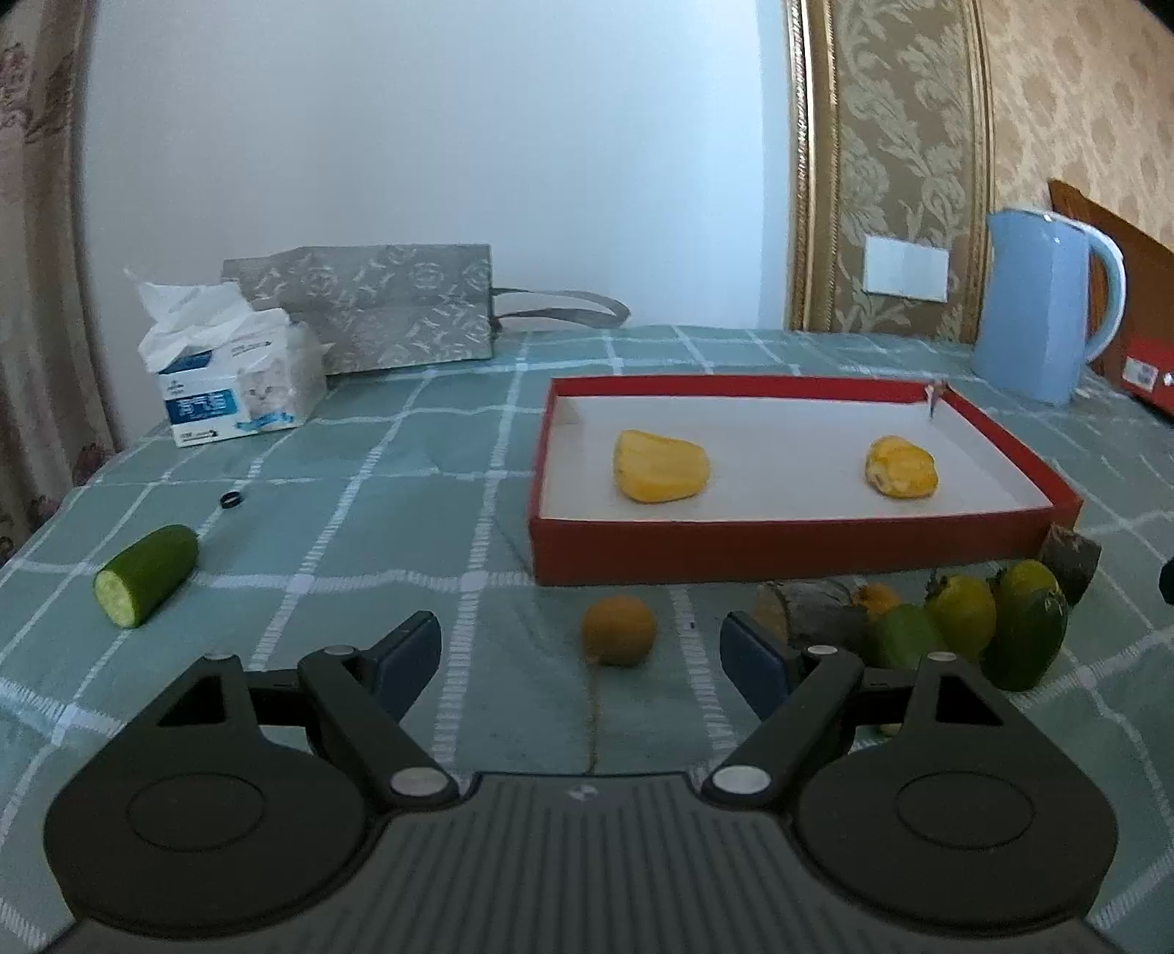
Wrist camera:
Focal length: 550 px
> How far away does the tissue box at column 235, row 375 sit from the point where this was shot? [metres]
0.372 metres.
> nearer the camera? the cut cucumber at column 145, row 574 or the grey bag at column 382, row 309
The cut cucumber.
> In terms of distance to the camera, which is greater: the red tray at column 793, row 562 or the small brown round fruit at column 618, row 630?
The red tray.
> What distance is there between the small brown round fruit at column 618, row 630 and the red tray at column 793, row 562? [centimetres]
9.3 centimetres.
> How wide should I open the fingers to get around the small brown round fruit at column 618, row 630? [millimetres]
27 millimetres.
